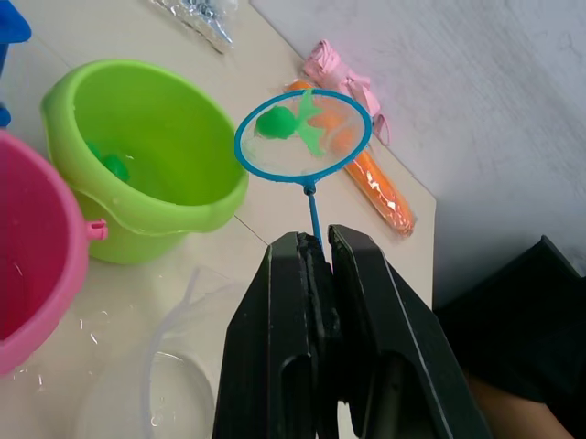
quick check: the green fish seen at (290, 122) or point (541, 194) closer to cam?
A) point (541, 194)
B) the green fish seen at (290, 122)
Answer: B) the green fish seen at (290, 122)
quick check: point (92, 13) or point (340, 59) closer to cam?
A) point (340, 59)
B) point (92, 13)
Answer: B) point (92, 13)
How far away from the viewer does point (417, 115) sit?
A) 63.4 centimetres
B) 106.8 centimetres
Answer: A) 63.4 centimetres
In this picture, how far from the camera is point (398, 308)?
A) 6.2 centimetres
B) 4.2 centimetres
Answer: A) 6.2 centimetres
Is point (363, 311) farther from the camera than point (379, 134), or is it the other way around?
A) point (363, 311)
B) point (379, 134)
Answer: B) point (379, 134)
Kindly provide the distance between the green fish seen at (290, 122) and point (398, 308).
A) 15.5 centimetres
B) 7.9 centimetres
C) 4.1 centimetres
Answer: A) 15.5 centimetres
